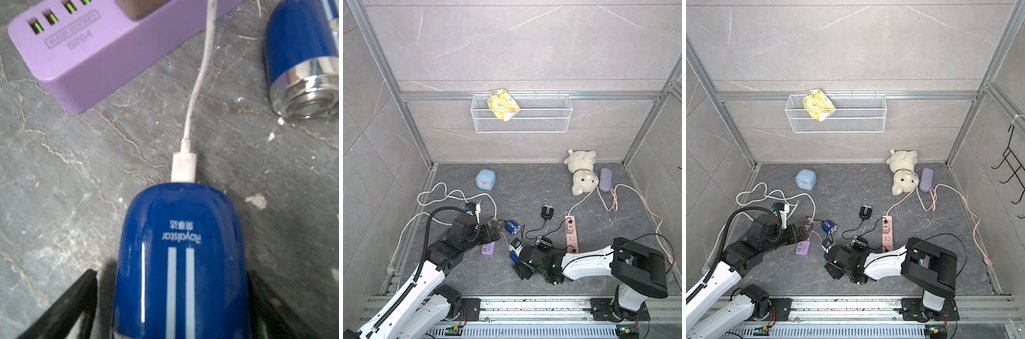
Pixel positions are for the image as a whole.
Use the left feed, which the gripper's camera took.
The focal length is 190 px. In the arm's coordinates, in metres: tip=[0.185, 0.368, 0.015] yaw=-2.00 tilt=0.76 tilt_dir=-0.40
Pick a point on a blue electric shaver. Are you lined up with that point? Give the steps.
Blue electric shaver: at (181, 258)
Going straight down, the gripper lands at: (174, 278)
Gap right in the picture ≈ 0.003 m
Gap up in the picture ≈ 0.012 m
Picture right, in the arm's axes = (cos(yaw), sin(yaw)) = (cos(-2.00), sin(-2.00)) = (-0.416, -0.909)
Picture up, in the arm's axes = (-sin(yaw), cos(yaw)) = (0.909, -0.416)
Move = gap right × picture right + gap up × picture up = 0.003 × (-0.416, -0.909) + 0.012 × (0.909, -0.416) = (0.010, -0.008) m
Goal = tip + move = (0.185, 0.368) + (0.010, -0.008) = (0.195, 0.360) m
Length of the move = √(0.010² + (-0.008)²) = 0.013 m
Lined up (within 0.02 m)? 0.013 < 0.02, so yes
